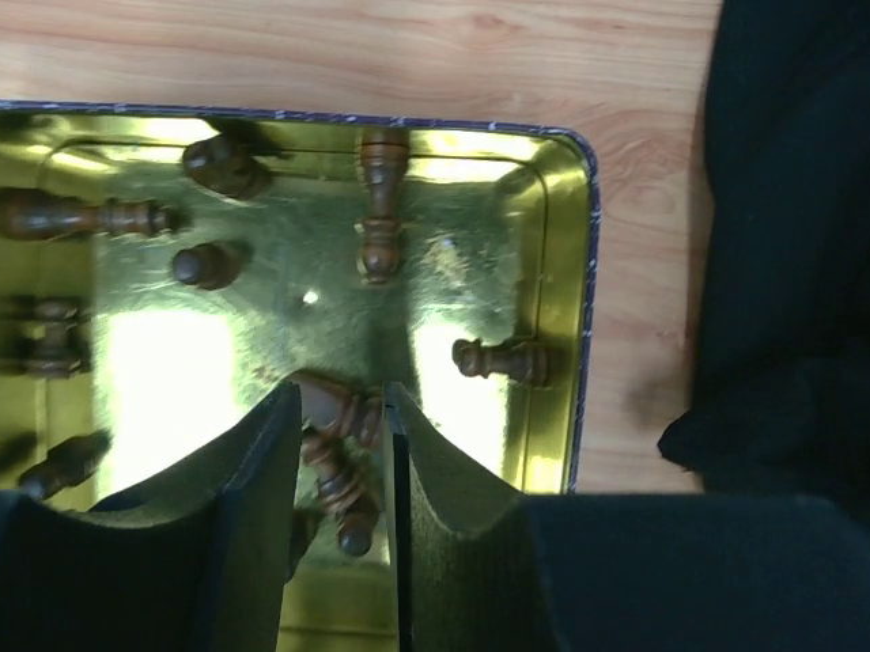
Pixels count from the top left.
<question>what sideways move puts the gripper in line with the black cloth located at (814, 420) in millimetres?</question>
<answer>133 millimeters to the right, more or less.</answer>
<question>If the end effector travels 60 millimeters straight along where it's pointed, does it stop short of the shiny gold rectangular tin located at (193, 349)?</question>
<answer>no</answer>
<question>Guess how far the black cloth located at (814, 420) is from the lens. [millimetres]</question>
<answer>The camera is 163 millimeters from the black cloth located at (814, 420).</answer>
